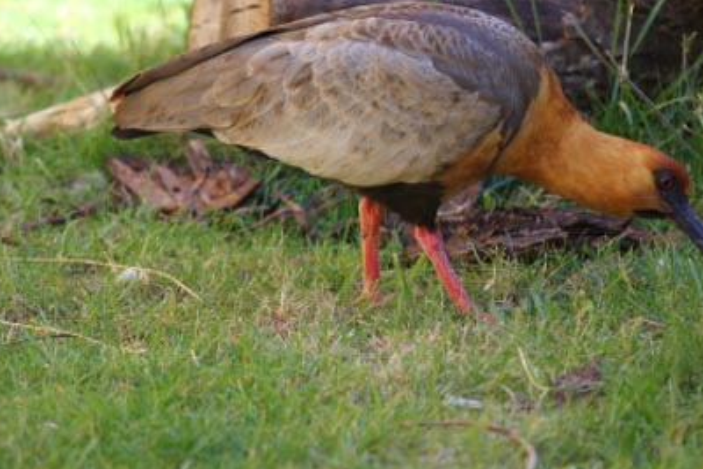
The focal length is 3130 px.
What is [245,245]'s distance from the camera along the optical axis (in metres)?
10.9

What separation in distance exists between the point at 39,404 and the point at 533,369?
1403 mm

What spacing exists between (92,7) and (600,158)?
6.72 m

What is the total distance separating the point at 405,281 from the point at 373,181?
0.49m

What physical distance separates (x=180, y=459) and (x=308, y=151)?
8.28 feet

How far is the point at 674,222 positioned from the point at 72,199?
2709 mm

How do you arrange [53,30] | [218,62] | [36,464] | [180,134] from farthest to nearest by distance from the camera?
1. [53,30]
2. [180,134]
3. [218,62]
4. [36,464]

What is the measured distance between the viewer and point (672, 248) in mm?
10325

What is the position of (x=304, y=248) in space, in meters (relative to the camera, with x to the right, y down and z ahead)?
(-0.16, 0.05, 10.88)

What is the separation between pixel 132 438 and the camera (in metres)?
7.68

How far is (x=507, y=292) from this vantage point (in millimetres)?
10057

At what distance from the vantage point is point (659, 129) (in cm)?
1132

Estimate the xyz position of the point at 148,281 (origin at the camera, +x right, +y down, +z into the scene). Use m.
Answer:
(-0.66, 0.15, 10.11)

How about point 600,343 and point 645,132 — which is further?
point 645,132

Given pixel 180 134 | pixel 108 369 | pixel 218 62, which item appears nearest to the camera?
pixel 108 369

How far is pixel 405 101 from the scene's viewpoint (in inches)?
380

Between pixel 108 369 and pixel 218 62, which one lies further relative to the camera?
pixel 218 62

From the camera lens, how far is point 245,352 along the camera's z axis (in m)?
8.81

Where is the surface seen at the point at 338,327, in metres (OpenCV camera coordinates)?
(-0.04, 0.28, 9.37)

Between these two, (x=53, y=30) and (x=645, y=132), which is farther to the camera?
(x=53, y=30)

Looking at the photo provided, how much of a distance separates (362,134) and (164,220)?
1.65 metres

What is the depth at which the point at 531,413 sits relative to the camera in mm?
8048

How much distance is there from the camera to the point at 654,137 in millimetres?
11232
